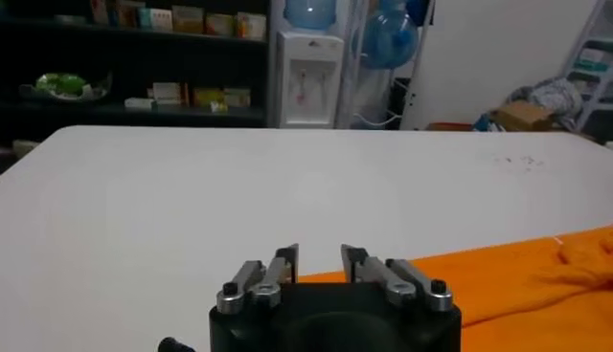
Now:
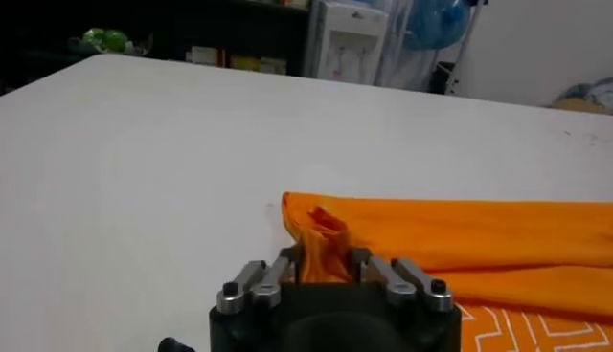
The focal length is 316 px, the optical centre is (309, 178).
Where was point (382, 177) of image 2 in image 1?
[348, 239]
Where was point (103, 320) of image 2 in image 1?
out of view
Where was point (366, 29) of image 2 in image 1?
[324, 56]
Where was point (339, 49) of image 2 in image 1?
[300, 76]
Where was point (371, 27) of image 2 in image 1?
[328, 53]
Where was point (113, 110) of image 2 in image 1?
[88, 198]
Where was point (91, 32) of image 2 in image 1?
[44, 77]
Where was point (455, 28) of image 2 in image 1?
[406, 49]
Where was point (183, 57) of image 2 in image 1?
[145, 94]
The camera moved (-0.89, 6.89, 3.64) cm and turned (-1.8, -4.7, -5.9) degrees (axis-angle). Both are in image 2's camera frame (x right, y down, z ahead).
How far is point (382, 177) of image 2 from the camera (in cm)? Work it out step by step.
In image 1: (348, 239)
Lens distortion: small
Corrected for the turn = (348, 239) rotated by (1.8, 4.7, 5.9) degrees = (368, 235)
Parallax in y = 235 - 177 = 58 px
Pixels from centre = 235 - 178 = 57 px
Depth = (focal length · move down - pixels from centre · move ahead) / parallax = (316 · 6.89 - 57 · 3.64) / 58 = (2177.24 - 207.48) / 58 = 1969.76 / 58 = 34.0 cm
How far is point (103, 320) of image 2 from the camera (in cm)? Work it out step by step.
In image 1: out of view, so can't triangulate
Depth ≈ 16.9 cm
